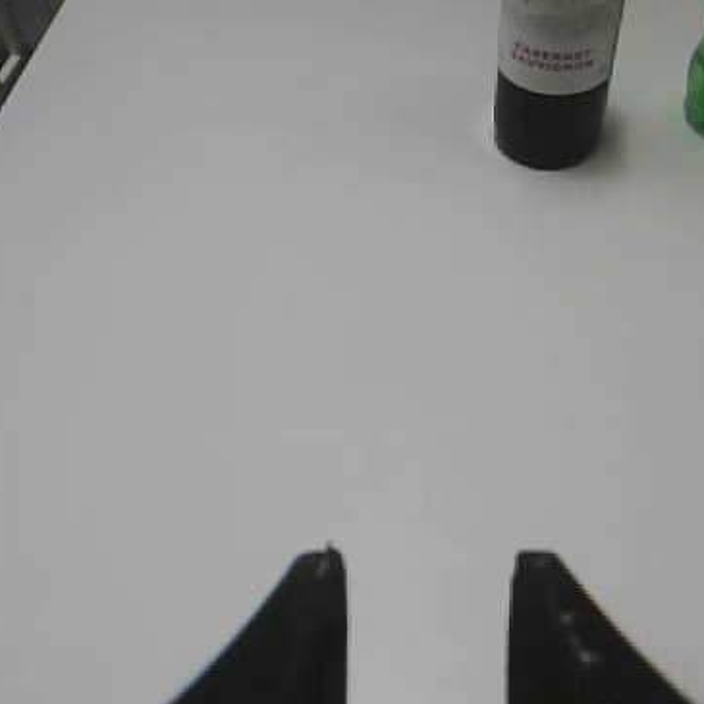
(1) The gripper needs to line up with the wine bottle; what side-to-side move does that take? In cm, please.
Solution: right by 7.4
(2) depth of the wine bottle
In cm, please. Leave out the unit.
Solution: 49.7
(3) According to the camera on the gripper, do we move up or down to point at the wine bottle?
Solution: up
